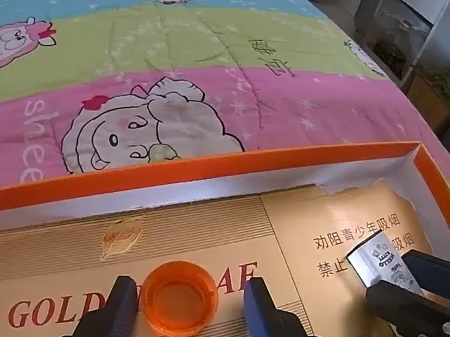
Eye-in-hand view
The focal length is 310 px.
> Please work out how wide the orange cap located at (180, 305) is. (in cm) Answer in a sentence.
The orange cap located at (180, 305) is roughly 3.2 cm across.
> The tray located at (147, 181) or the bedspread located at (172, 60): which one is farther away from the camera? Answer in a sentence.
Between the tray located at (147, 181) and the bedspread located at (172, 60), the more distant from the lens is the bedspread.
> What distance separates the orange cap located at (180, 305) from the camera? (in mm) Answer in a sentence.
The camera is separated from the orange cap located at (180, 305) by 124 mm.
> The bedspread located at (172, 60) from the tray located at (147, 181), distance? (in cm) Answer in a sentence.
The distance separating the bedspread located at (172, 60) and the tray located at (147, 181) is roughly 13.6 cm.
